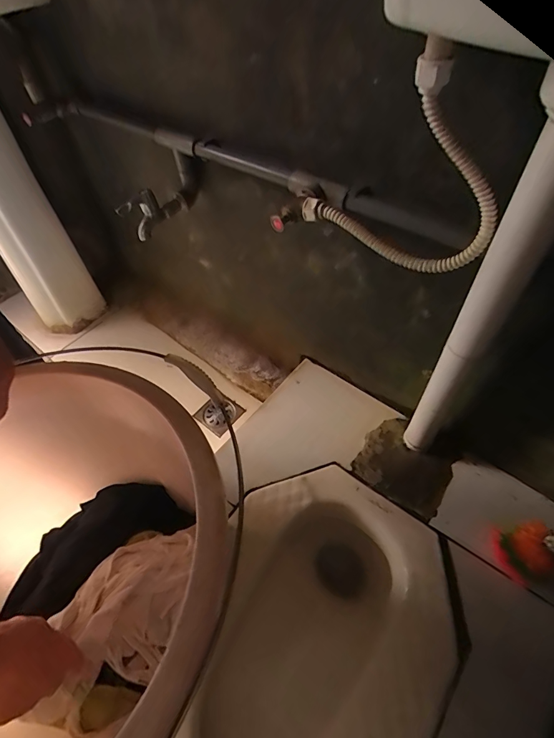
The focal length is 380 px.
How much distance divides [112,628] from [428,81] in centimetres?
64.0

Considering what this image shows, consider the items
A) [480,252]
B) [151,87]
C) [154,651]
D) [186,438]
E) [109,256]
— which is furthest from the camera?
[109,256]

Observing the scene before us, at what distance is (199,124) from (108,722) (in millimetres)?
791

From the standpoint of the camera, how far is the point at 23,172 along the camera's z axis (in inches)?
30.97

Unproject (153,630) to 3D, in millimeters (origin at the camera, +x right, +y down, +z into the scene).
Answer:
(-148, 313, 458)

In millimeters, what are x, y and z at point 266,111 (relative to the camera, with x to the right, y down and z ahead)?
(-15, -345, 513)

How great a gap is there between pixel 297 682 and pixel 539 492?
475mm

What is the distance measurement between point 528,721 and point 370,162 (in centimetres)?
69.0

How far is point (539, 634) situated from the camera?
1.625ft

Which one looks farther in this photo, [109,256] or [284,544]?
[109,256]

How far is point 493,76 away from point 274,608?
67.8 cm

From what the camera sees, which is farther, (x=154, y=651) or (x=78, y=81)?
(x=78, y=81)

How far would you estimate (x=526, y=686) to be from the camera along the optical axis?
469 millimetres

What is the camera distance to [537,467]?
604 mm

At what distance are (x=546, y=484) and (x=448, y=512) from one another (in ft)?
0.54

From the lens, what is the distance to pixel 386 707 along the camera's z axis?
49.0 cm

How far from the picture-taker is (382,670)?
0.51 metres

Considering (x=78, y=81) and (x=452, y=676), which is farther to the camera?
(x=78, y=81)

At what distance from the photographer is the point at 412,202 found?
0.46 m

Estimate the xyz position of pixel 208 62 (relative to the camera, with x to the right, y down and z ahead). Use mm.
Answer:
(-92, -408, 509)

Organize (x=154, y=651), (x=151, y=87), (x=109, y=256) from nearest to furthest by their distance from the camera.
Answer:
(x=154, y=651), (x=151, y=87), (x=109, y=256)

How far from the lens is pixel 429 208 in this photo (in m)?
0.43

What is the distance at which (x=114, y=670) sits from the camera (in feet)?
1.47
